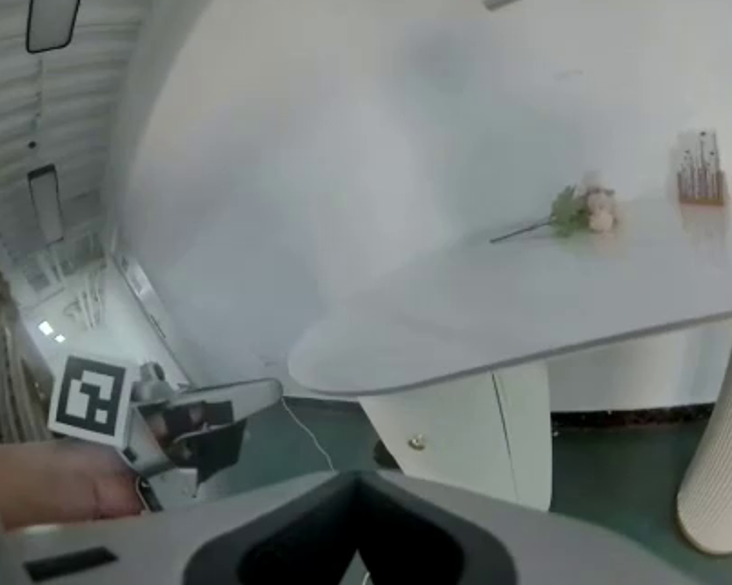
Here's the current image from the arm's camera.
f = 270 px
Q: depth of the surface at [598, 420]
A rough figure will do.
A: ~769 mm
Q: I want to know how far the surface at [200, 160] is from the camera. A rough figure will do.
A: ~1188 mm
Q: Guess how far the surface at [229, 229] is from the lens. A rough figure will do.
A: ~1300 mm
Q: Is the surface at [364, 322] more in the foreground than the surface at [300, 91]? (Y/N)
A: Y
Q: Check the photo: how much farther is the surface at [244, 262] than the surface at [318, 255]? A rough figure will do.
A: ~269 mm
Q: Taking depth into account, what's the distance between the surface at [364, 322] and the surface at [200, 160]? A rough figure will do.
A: ~1268 mm
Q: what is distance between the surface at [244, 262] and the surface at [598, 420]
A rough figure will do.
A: ~1710 mm
